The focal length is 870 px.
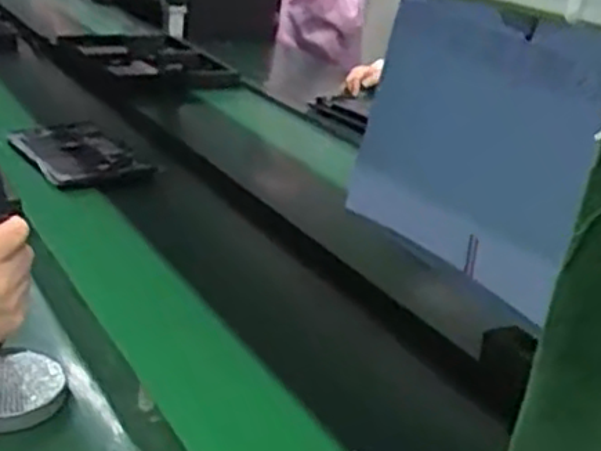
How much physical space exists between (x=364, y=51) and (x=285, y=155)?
962mm

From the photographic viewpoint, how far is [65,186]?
120.4cm

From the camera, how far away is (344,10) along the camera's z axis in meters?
2.497

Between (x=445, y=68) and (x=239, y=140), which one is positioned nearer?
(x=445, y=68)

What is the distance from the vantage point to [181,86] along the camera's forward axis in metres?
1.798

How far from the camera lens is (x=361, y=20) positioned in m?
2.544

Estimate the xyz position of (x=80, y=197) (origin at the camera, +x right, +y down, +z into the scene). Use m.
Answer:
(-0.298, -0.039, 1.164)

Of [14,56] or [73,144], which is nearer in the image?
[73,144]

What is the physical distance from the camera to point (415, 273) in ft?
5.317

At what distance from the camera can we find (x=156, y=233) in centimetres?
122.6

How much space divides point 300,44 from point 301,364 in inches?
65.91

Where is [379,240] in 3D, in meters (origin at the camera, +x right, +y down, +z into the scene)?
(0.148, 0.029, 1.676)

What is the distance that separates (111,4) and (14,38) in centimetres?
64.6

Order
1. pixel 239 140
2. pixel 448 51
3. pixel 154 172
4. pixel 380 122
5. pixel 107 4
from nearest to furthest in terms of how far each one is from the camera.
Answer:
pixel 448 51
pixel 380 122
pixel 154 172
pixel 239 140
pixel 107 4

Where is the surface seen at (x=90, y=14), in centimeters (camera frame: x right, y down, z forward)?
(-58.4, -58.5, 242.0)

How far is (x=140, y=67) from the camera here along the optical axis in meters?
1.897

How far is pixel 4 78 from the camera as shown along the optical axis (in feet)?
6.221

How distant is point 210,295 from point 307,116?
2.094 ft

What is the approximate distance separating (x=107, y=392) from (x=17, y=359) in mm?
93

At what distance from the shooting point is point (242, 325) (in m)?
1.155

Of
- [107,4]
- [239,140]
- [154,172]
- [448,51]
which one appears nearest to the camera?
[448,51]

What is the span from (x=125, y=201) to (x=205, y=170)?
0.125m

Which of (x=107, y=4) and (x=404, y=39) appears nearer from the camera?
(x=404, y=39)
